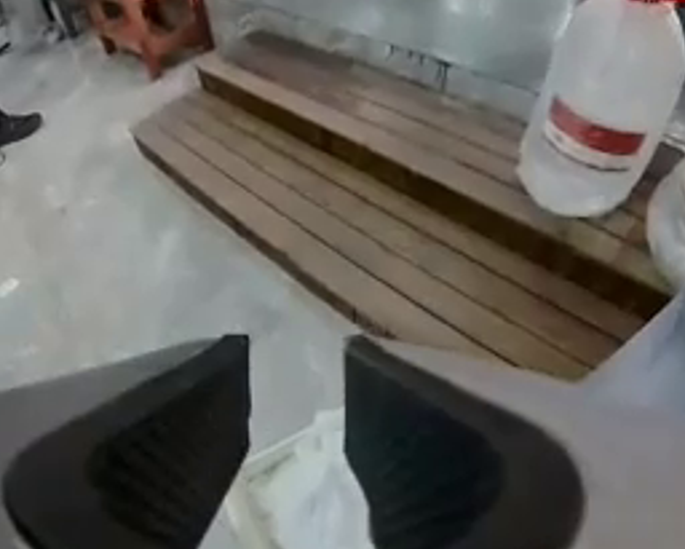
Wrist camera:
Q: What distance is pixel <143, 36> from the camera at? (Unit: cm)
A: 144.9 cm
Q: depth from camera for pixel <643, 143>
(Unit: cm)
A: 69.3 cm
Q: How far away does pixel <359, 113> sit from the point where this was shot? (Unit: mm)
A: 1108 mm
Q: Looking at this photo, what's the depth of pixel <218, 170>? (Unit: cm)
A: 114.5 cm
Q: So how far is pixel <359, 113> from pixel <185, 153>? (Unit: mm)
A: 572 mm
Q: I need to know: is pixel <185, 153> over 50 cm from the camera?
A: yes
